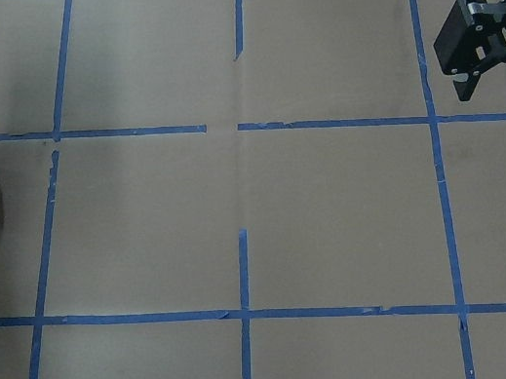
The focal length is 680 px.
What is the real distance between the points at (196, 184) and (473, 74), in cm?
42.4
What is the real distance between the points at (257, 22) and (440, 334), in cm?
46.7
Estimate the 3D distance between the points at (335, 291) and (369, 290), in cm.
3.9
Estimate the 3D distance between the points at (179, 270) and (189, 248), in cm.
3.0
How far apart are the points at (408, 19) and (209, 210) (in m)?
0.386
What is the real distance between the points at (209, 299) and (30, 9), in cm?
49.5
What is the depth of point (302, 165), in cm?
85.9
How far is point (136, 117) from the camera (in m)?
0.899
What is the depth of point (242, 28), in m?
0.947
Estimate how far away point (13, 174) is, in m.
0.875
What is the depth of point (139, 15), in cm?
96.5
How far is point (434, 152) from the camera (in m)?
0.858
